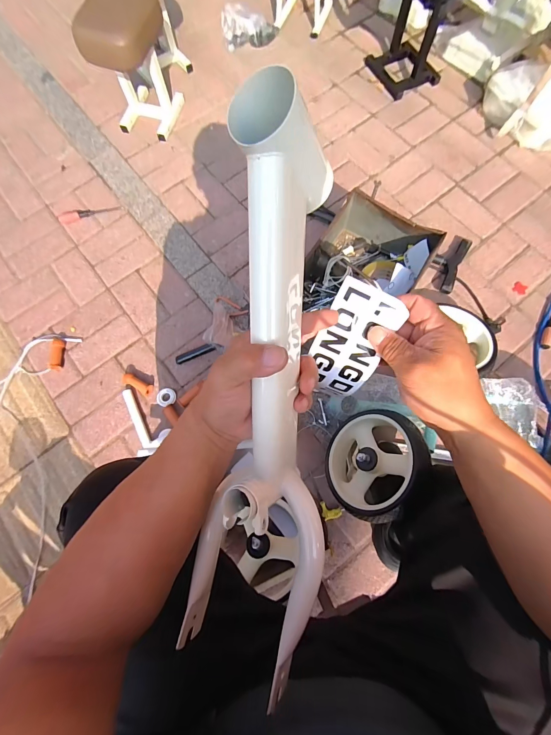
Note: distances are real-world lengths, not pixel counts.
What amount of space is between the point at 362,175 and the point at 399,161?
0.136 m

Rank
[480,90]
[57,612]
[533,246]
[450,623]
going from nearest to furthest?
[57,612], [450,623], [533,246], [480,90]

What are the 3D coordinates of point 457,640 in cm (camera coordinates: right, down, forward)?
(19.6, 29.4, 33.7)

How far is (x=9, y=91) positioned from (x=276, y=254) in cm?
159.1

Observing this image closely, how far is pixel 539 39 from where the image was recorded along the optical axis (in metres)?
1.005

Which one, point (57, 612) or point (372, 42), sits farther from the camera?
point (372, 42)

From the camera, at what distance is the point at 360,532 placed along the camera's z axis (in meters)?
0.762

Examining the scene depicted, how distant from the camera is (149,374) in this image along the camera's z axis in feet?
2.814

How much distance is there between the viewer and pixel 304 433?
84.2 cm

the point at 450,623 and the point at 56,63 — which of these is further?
the point at 56,63

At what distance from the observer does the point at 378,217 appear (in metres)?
0.866

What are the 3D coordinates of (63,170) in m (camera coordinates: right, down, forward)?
(-0.700, -0.649, 1.035)

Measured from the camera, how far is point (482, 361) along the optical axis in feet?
2.580

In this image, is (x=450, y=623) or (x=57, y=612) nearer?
(x=57, y=612)

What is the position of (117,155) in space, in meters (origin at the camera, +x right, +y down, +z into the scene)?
(-0.528, -0.708, 1.047)

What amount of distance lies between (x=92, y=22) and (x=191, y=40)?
21.52 inches

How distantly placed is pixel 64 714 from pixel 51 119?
1.532 meters

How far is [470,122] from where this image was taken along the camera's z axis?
1.071 metres

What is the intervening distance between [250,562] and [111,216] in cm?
106.7

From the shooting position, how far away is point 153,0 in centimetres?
83.5

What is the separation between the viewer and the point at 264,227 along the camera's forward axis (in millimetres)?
220

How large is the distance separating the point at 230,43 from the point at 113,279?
39.93 inches

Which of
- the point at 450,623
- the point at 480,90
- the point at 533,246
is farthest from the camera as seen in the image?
the point at 480,90
